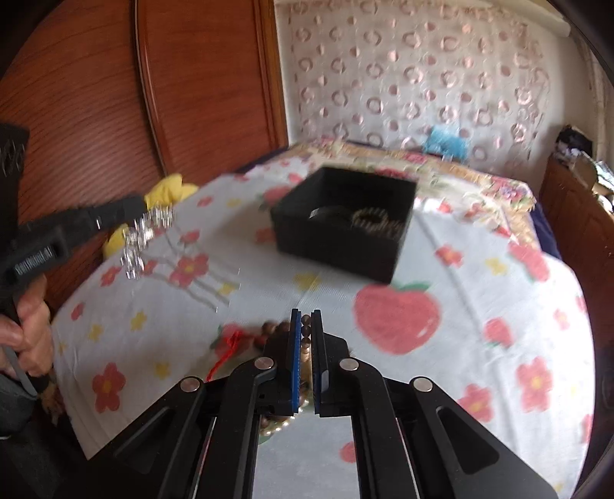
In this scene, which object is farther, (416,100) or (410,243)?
(416,100)

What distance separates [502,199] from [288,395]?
1.268 meters

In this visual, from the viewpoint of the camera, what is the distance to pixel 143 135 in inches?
25.16

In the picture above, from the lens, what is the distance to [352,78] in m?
1.535

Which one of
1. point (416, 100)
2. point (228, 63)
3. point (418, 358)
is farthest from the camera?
point (416, 100)

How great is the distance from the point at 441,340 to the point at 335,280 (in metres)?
0.113

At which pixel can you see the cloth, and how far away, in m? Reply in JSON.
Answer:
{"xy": [480, 384], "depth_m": 0.127}

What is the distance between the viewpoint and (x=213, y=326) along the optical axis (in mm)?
195

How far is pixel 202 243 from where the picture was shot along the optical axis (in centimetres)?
28.9

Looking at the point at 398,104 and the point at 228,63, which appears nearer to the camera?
the point at 228,63

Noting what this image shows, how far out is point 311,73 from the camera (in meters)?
1.645

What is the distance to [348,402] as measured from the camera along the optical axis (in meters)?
0.064

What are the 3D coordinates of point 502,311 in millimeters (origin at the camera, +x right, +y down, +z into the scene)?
(193, 52, 168)

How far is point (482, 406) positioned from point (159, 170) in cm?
107.5

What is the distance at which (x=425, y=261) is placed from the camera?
229 millimetres

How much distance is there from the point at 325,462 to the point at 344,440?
0.020 metres

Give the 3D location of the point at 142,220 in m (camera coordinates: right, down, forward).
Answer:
(-0.119, -0.028, 0.141)

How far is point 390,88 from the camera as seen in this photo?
145.3cm
